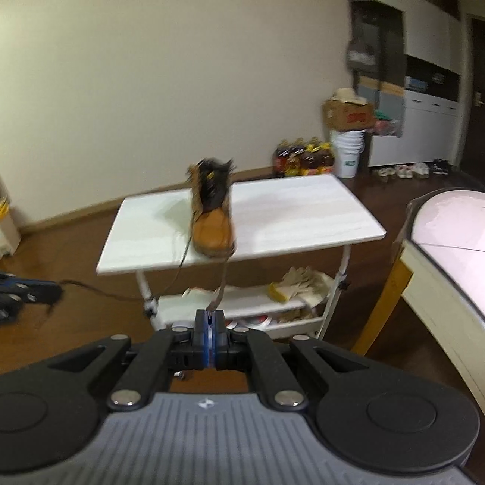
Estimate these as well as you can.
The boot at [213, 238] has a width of 95 mm.
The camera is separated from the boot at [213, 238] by 636 mm.
